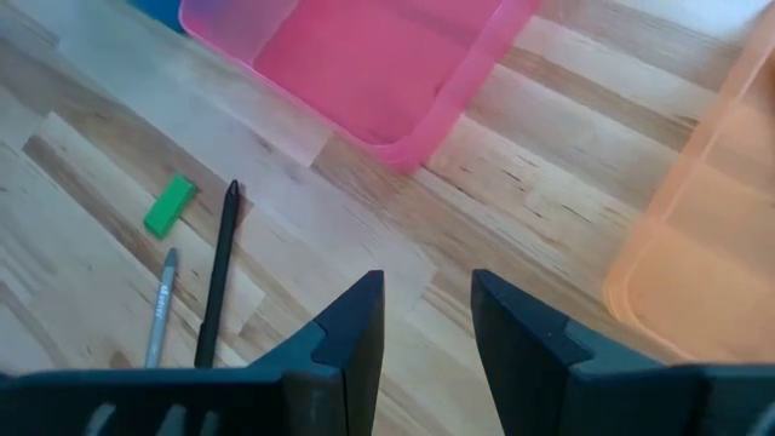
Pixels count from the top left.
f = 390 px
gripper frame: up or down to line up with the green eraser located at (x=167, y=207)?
Down.
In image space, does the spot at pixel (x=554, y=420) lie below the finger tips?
Yes.
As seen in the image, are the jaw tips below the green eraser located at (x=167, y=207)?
Yes.
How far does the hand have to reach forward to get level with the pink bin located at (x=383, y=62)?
21.8 cm.
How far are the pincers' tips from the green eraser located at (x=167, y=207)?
26.5 cm.
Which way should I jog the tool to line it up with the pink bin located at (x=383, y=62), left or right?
Left.
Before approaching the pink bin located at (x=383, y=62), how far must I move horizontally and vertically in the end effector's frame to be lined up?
Left: 2.0 cm; up: 6.2 cm.
